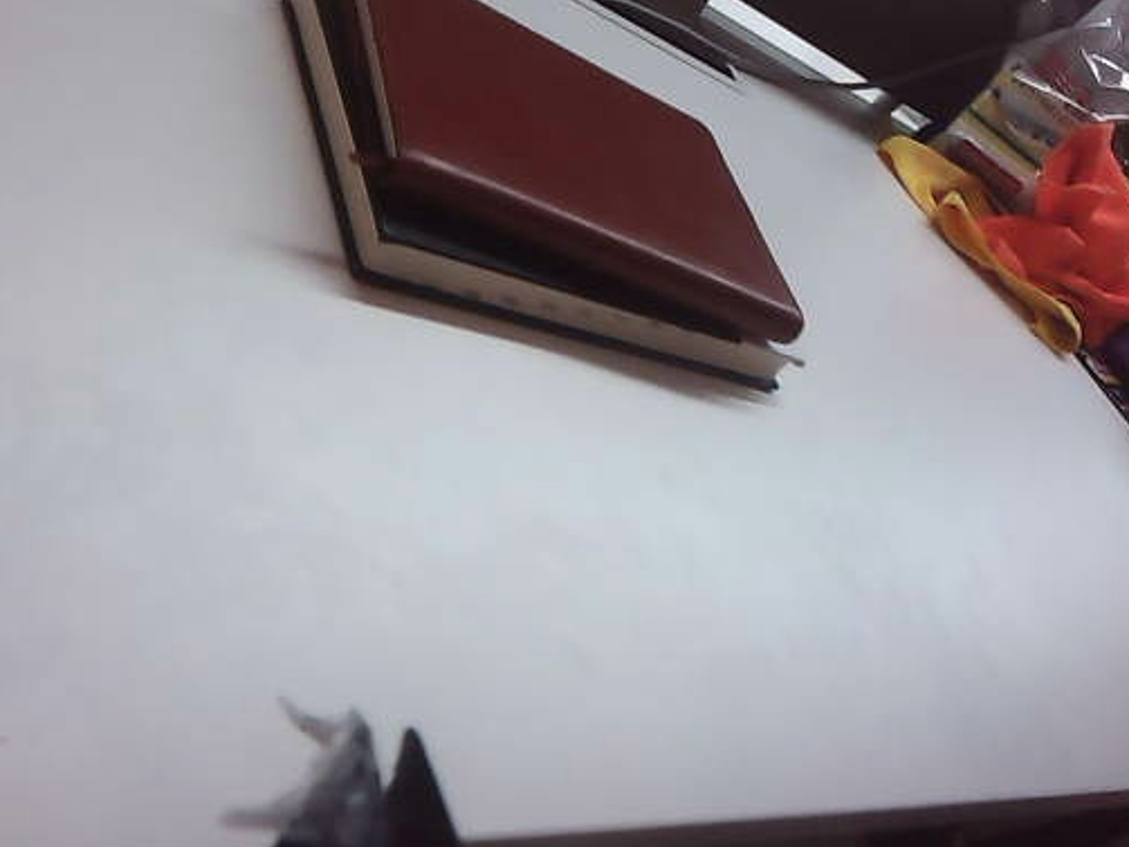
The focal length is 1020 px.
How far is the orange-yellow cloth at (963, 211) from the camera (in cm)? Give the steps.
True size ≈ 23.8 cm
Endpoints: (902, 138), (1076, 347)
Size in the image = √((1076 - 902)² + (347 - 138)²) = 272 px
Depth = focal length × true size / size in the image = 1020 × 23.8 / 272 = 89.2 cm
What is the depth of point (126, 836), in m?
0.204
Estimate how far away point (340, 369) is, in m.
0.326
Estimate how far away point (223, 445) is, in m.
0.279
